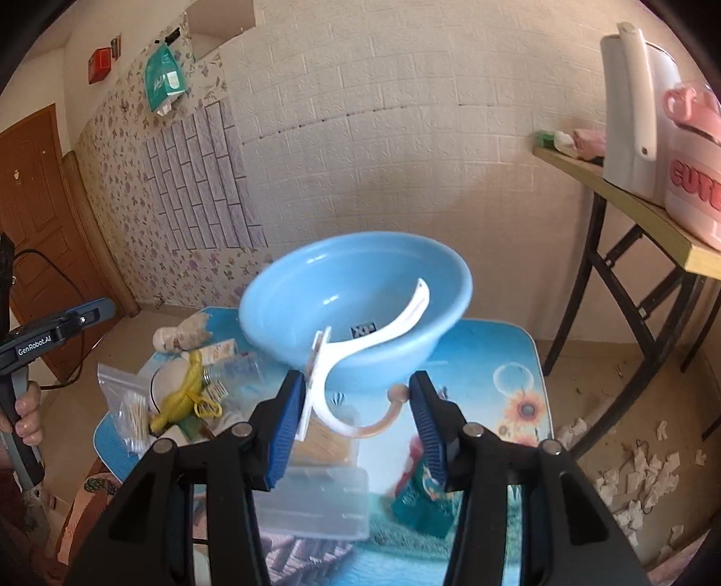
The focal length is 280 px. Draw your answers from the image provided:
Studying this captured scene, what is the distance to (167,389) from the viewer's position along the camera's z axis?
236 millimetres

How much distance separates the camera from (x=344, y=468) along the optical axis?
18.3cm

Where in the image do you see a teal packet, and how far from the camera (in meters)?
(419, 491), 0.177 meters

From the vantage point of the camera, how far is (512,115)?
0.51 metres

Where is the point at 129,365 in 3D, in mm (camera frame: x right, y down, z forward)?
(-1382, 419, 1187)

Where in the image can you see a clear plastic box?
(315, 491)

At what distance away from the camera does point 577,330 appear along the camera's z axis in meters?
0.78

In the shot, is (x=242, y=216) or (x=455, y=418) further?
(x=242, y=216)

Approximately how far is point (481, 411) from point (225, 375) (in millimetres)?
286

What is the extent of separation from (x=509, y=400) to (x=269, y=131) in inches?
35.12

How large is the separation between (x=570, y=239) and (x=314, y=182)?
791 mm

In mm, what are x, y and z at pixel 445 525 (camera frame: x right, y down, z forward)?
(66, 177, 149)

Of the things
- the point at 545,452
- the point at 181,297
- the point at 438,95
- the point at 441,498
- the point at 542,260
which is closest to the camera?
the point at 545,452

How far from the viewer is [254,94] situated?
2.141ft

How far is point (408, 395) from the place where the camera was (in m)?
0.11

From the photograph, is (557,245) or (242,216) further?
(242,216)

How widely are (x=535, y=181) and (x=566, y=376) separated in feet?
2.28

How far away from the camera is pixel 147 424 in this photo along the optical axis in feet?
0.71

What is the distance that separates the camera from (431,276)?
0.34 meters
